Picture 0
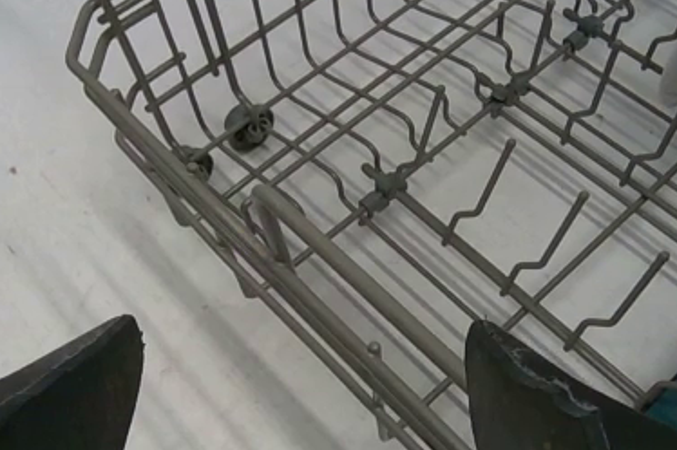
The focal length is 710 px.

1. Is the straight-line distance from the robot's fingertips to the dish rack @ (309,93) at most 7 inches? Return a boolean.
False
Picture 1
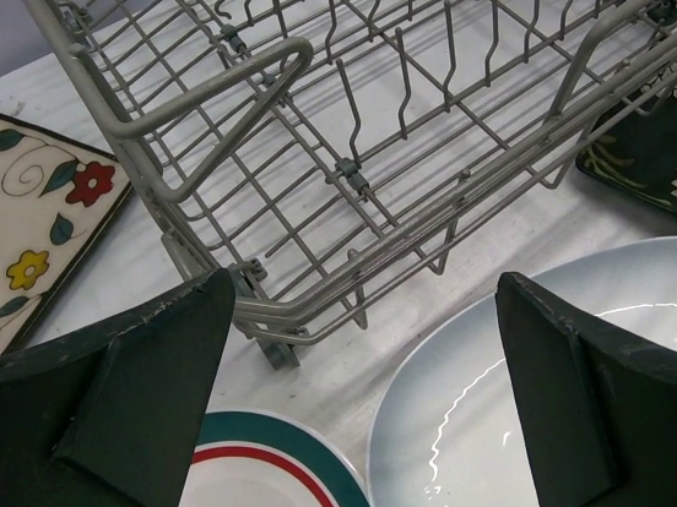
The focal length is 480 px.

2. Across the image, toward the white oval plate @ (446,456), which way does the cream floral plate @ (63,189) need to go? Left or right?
Right.
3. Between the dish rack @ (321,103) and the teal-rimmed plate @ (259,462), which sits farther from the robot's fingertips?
The dish rack.
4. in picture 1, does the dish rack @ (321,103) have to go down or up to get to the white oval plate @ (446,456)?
Down.
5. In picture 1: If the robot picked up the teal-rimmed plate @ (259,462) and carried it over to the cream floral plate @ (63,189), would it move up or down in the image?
Up.
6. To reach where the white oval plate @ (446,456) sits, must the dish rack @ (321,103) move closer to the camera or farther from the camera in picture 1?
Closer.
